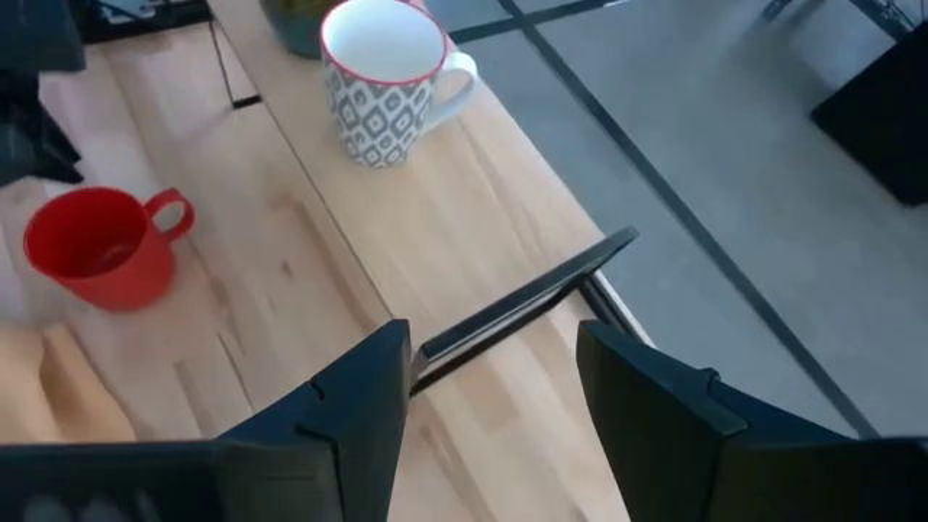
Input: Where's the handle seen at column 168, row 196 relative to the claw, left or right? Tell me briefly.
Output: Left, as far as I can tell.
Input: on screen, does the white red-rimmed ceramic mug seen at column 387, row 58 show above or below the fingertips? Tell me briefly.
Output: The white red-rimmed ceramic mug seen at column 387, row 58 appears above the fingertips in the 2D image.
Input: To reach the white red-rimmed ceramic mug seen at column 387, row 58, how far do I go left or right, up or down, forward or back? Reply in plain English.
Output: 6.1 centimetres to the left, 7.2 centimetres up and 24.0 centimetres forward, relative to the hand.
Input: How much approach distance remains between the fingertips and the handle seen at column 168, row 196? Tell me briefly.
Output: 33.5 centimetres.
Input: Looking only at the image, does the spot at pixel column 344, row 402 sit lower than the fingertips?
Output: Yes.
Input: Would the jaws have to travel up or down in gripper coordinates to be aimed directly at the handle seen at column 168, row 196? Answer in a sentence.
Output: For pointing at the handle seen at column 168, row 196, the required vertical shift in the gripper's own frame is down.
